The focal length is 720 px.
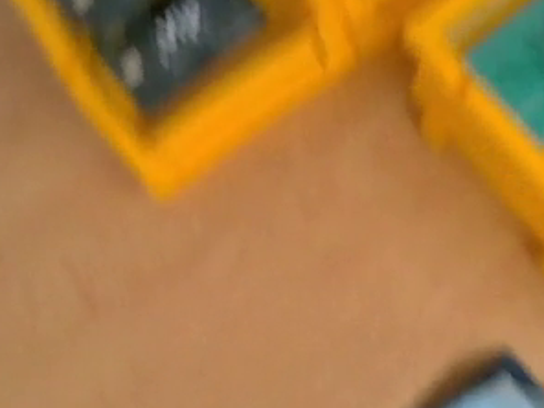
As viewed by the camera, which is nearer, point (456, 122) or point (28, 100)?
point (456, 122)

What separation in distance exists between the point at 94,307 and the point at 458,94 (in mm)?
207

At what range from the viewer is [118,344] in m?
0.365

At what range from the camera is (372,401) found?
35.3 centimetres

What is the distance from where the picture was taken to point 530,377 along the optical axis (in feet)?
1.143

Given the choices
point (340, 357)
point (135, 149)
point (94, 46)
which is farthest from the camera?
point (94, 46)

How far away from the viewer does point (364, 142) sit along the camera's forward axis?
378mm

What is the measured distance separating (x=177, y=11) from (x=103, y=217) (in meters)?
0.117

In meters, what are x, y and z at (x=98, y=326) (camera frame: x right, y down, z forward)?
(-0.090, 0.064, 0.367)

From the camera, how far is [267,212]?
374mm

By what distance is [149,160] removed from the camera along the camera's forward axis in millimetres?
339

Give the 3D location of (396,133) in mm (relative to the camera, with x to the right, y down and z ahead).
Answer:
(64, -36, 378)

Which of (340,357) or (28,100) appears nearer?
(340,357)

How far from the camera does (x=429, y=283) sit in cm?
36.3

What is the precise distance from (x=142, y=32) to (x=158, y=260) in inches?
4.84

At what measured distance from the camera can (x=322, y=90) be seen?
1.263 feet

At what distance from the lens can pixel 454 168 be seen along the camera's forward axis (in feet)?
1.225

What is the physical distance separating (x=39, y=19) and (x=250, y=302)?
0.167 meters

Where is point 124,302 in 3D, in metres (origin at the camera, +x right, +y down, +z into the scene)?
(-0.077, 0.051, 0.369)

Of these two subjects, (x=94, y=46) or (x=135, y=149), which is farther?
(x=94, y=46)

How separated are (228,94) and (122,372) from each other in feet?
0.491

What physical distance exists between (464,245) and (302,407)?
115 mm

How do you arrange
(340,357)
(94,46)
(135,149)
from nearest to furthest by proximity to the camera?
(135,149) < (340,357) < (94,46)
